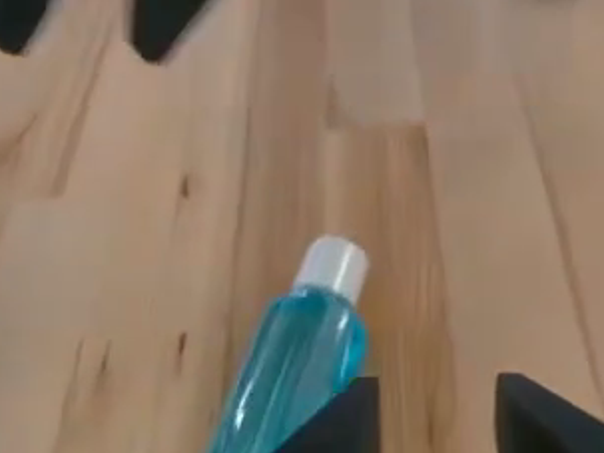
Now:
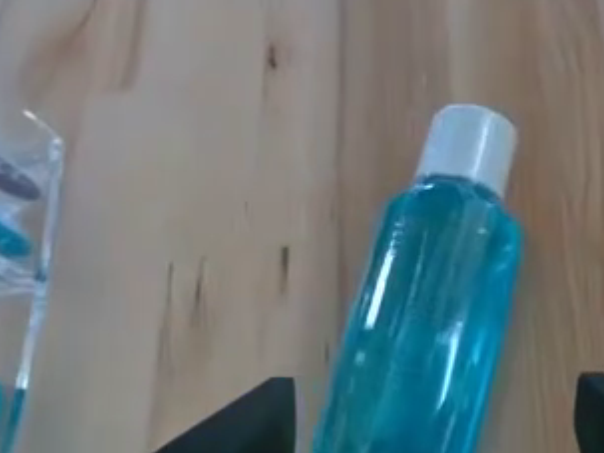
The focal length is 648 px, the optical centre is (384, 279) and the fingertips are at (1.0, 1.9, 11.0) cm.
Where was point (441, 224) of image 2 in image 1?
[310, 321]
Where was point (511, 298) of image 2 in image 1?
[356, 379]
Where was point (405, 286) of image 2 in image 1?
[280, 365]
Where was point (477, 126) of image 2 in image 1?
[341, 254]
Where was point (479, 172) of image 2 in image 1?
[339, 287]
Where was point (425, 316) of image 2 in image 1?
[293, 387]
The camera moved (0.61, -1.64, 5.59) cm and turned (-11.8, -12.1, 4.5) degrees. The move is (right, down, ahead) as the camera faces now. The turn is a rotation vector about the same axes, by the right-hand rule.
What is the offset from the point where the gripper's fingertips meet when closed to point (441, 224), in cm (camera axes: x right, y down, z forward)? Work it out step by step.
In image 1: (310, 321)
Lens distortion: small
Without the rotation = (310, 321) rotated by (11.8, 12.1, -4.5) degrees = (446, 187)
Parallax in y = 187 - 224 = -37 px
Pixels from centre = 187 - 279 = -92 px
Depth = (focal length × move down - pixels from centre × move ahead) / parallax = (648 × (-1.64) - (-92) × 5.59) / (-37) = (-1062.72 - (-514.28)) / (-37) = -548.44 / (-37) = 14.8 cm
Right of the camera = (x - centre x) × depth / focal length = (441 - 384) × 14.8 / 648 = 1.3 cm
Down from the camera = (y - centre y) × depth / focal length = (224 - 279) × 14.8 / 648 = -1.3 cm
Offset = (right, down, depth) - fingertips = (1.3, -1.3, 14.8) - (1.0, 1.9, 11.0) = (0.3, -3.2, 3.8) cm
Would closing now pinch that exact spot? no
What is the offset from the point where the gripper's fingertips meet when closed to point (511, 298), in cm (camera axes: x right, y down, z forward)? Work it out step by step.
In image 1: (356, 379)
Lens distortion: small
Without the rotation = (356, 379) rotated by (11.8, 12.1, -4.5) degrees = (497, 241)
Parallax in y = 241 - 298 = -57 px
Pixels from centre = 241 - 279 = -38 px
Depth = (focal length × move down - pixels from centre × move ahead) / parallax = (648 × (-1.64) - (-38) × 5.59) / (-57) = (-1062.72 - (-212.42)) / (-57) = -850.3 / (-57) = 14.9 cm
Right of the camera = (x - centre x) × depth / focal length = (511 - 384) × 14.9 / 648 = 2.9 cm
Down from the camera = (y - centre y) × depth / focal length = (298 - 279) × 14.9 / 648 = 0.4 cm
Offset = (right, down, depth) - fingertips = (2.9, 0.4, 14.9) - (1.0, 1.9, 11.0) = (1.9, -1.5, 3.9) cm
Would closing now pinch that exact spot? no
